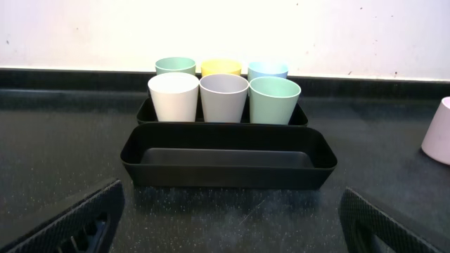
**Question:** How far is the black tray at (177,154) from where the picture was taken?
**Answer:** about 33.1cm

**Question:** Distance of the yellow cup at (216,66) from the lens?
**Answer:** about 39.6cm

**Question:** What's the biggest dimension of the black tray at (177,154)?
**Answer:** about 25.9cm

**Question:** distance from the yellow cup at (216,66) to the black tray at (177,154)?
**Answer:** about 16.8cm

